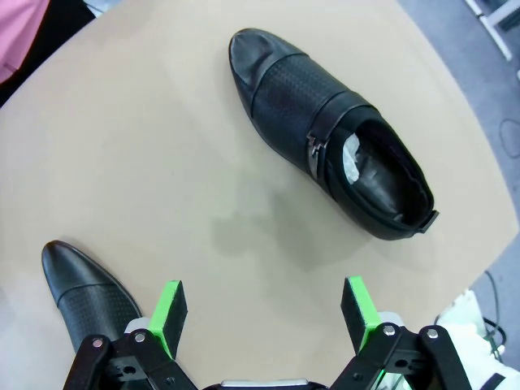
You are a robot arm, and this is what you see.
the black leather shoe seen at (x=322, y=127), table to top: 3.8 inches
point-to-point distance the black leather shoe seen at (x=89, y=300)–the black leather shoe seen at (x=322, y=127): 11.6 inches
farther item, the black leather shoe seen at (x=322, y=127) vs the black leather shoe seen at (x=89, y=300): the black leather shoe seen at (x=89, y=300)
